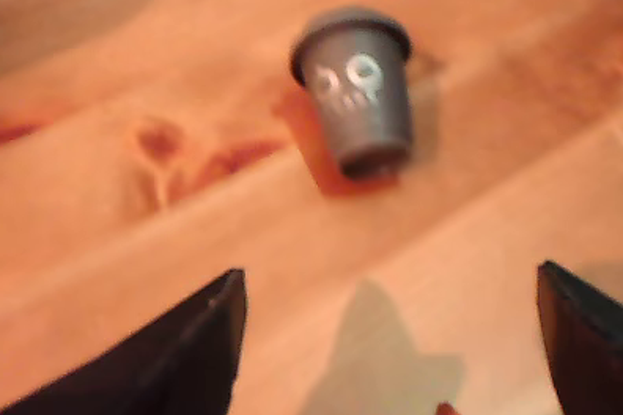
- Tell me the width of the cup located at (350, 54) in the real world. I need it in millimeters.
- 27 millimeters
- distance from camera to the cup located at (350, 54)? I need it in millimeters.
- 193 millimeters
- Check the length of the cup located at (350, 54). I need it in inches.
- 1.9 inches
